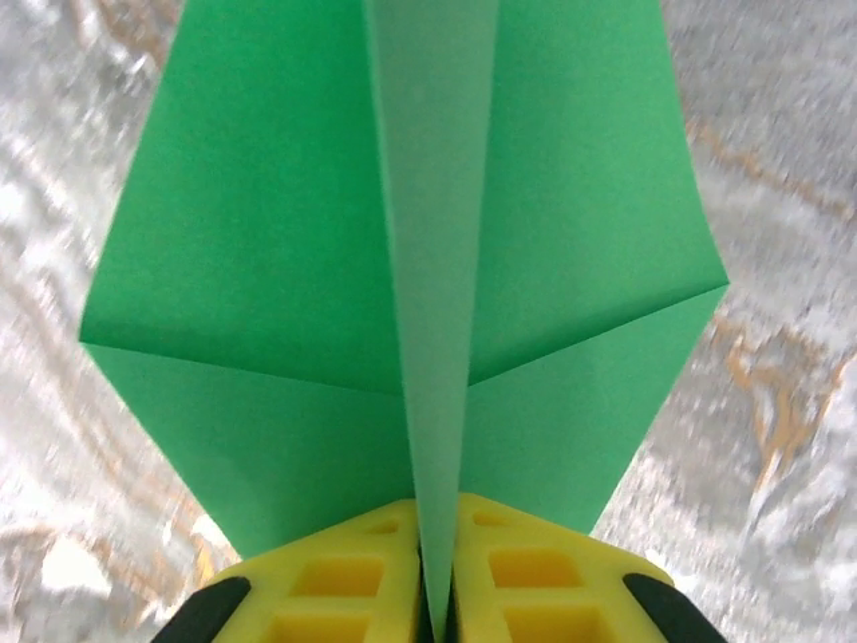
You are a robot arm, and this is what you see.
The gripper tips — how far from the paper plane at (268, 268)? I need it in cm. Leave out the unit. 5.2
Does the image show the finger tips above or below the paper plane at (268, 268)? below
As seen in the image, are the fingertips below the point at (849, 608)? no
